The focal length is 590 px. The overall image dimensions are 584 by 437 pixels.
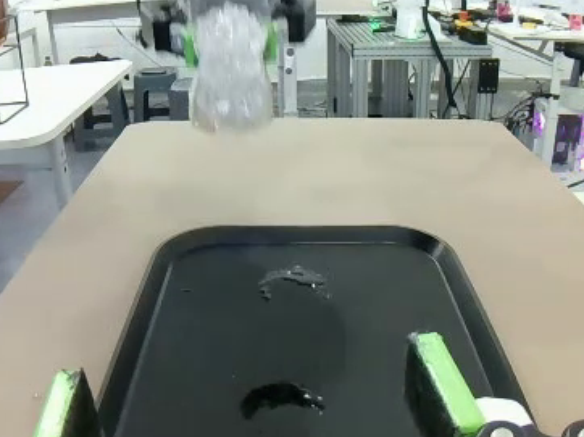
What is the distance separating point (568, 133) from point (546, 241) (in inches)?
91.25

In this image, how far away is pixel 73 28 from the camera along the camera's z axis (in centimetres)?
329.3

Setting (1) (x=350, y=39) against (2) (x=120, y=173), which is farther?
(1) (x=350, y=39)

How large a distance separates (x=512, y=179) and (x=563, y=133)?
2.167 metres

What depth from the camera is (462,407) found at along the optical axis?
0.112m

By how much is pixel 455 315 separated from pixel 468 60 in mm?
2085

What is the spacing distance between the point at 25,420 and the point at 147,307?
0.446 feet

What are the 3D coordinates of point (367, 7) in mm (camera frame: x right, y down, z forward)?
(379, -1019, 2705)

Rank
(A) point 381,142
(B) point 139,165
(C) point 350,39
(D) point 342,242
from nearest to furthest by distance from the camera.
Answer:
(D) point 342,242, (B) point 139,165, (A) point 381,142, (C) point 350,39

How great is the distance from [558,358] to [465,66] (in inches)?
87.70

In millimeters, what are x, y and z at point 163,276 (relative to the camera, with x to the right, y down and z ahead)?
(-109, 51, 492)

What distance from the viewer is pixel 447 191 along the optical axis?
65.8cm

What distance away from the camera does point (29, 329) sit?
42.5 centimetres

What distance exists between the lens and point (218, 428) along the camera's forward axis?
0.343m

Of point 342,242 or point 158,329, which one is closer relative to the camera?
point 158,329

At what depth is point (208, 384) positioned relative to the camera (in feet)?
1.240

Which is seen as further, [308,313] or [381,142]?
[381,142]

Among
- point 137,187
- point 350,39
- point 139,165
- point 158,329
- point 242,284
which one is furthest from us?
point 350,39

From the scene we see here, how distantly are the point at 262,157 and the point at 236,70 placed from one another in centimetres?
40.8

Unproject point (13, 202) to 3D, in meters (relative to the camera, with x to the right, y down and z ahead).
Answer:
(-1.392, -0.070, 2.707)

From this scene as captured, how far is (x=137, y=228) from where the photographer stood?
58.0cm

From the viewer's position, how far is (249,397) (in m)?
0.368

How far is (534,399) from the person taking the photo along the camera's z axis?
1.179ft
